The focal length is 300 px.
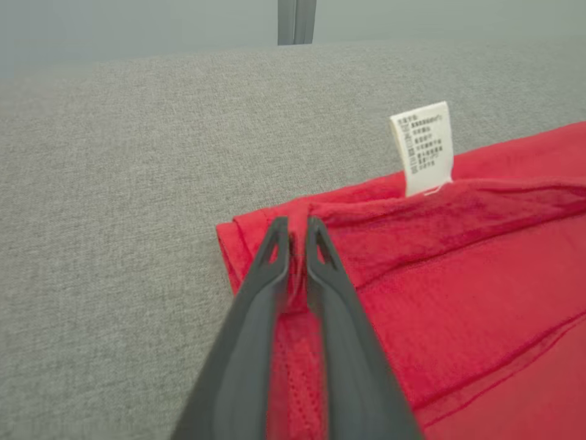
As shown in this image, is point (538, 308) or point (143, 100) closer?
point (538, 308)

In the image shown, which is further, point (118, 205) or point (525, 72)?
point (525, 72)

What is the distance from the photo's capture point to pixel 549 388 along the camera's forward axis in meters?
0.117

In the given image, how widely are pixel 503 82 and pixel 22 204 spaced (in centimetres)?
37.0

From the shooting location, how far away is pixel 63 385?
4.20 inches

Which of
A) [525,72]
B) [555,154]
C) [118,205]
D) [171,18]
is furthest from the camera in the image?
[171,18]

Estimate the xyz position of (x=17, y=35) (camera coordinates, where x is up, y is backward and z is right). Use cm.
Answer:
(30.3, -44.9, -45.2)

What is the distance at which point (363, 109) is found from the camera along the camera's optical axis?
0.720 ft

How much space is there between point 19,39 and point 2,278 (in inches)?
22.09

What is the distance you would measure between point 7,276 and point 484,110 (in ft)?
1.032

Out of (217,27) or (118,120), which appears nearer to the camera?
(118,120)

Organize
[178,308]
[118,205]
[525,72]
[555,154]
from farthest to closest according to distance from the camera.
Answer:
[525,72], [555,154], [118,205], [178,308]

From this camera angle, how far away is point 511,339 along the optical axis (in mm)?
128

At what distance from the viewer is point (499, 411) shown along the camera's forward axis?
0.111 meters

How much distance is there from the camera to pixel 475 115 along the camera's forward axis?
223mm

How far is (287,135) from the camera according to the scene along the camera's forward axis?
7.68 inches

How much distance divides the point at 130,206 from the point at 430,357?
157 millimetres

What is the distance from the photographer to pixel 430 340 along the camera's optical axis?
0.409 feet

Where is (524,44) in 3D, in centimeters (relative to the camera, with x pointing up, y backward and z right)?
(21.1, -34.7, 27.9)

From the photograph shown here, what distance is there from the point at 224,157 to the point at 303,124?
6.1 centimetres

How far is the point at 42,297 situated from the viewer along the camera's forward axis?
0.407ft

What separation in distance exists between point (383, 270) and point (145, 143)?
0.158m

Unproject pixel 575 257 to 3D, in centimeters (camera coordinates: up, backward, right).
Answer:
(-1.9, -15.3, 14.6)
